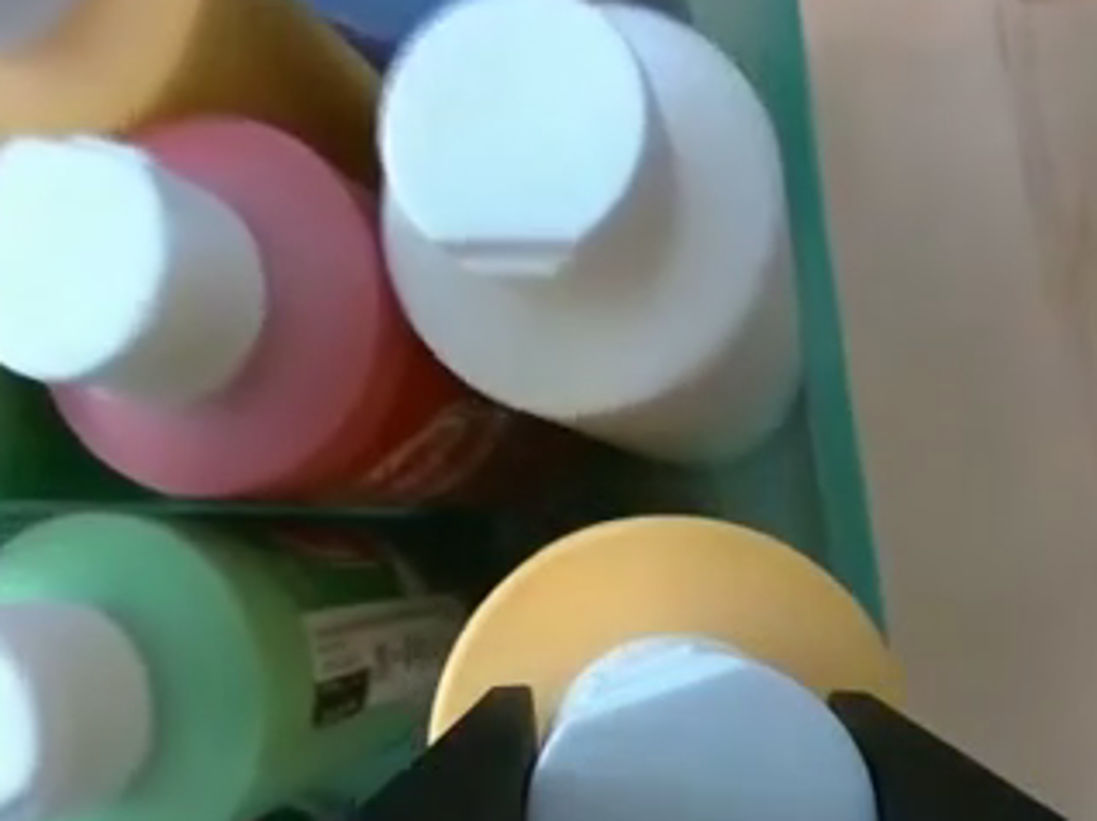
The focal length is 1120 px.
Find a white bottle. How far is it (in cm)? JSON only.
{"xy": [588, 229], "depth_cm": 10.5}
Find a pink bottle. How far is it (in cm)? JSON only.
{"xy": [167, 263], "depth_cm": 11.5}
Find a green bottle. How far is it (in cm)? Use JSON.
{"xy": [167, 681], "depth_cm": 13.9}
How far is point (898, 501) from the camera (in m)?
0.256
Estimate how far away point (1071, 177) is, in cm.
24.6
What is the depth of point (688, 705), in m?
0.086
